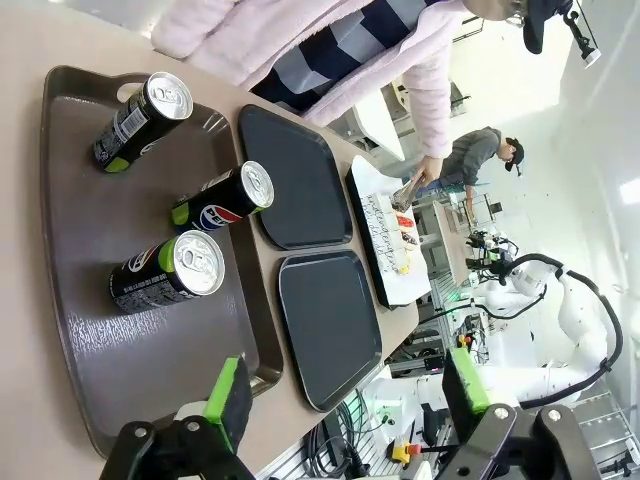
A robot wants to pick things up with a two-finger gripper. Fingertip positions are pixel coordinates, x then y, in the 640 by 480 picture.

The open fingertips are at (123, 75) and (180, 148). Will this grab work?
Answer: Yes

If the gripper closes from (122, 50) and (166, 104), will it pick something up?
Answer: No

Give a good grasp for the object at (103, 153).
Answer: [[127, 82], [175, 140]]

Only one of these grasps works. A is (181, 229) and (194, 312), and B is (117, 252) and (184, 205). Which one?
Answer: A

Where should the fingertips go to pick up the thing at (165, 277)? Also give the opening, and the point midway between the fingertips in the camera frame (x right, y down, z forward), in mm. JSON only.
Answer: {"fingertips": [[163, 229], [193, 311]], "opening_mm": 72, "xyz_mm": [-116, 21, 280]}

